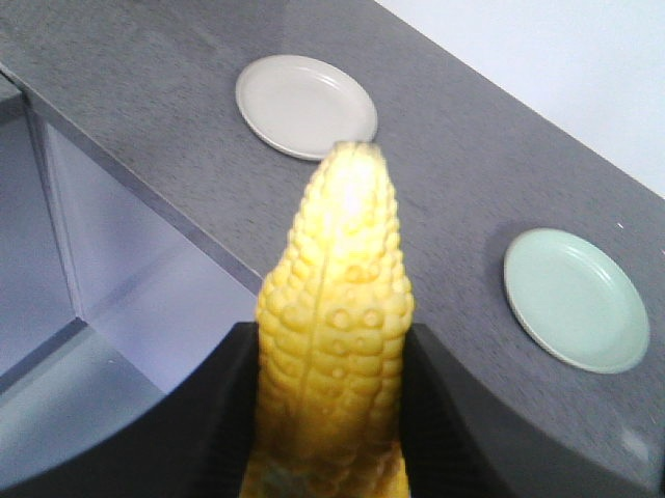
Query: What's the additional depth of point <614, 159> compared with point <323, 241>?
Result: 0.741 meters
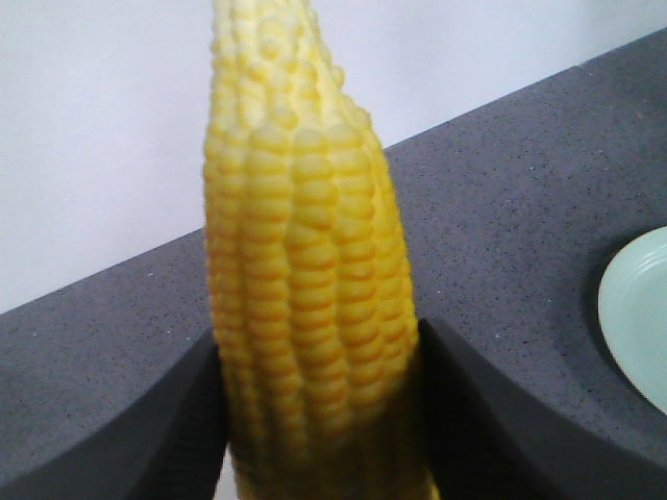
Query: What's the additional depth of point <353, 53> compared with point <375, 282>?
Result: 0.408 meters
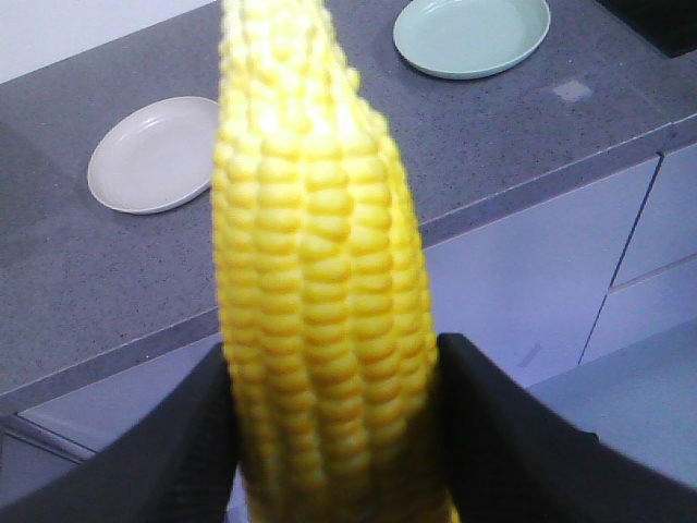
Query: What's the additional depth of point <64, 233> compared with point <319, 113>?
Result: 0.578 meters
